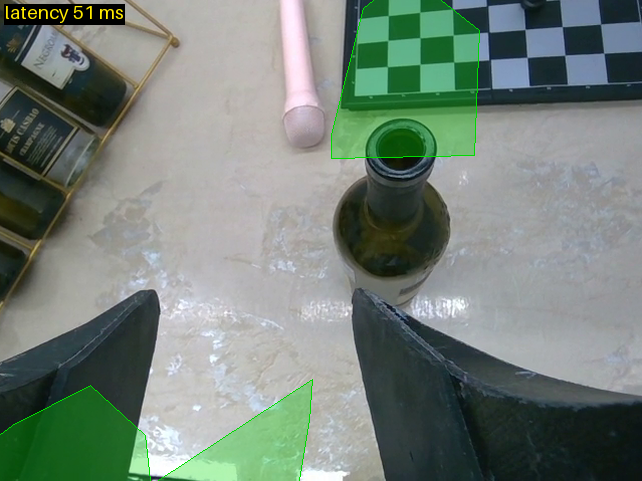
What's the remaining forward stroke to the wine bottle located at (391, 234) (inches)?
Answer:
3.7 in
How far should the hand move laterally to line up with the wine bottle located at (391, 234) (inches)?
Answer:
right: 3.1 in
